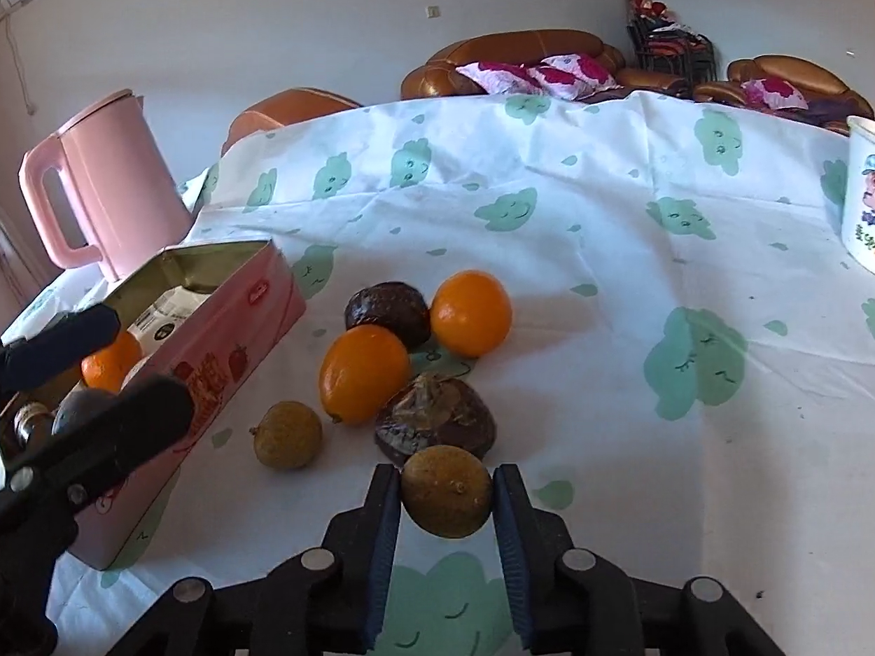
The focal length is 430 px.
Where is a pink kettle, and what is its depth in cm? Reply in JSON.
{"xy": [106, 179], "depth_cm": 33.7}
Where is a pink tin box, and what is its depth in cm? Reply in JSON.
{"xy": [228, 333], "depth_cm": 19.8}
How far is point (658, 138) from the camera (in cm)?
28.7
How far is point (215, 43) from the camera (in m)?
1.579
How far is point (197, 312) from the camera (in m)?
0.179
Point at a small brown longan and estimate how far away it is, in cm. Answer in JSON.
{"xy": [446, 491], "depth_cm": 10.8}
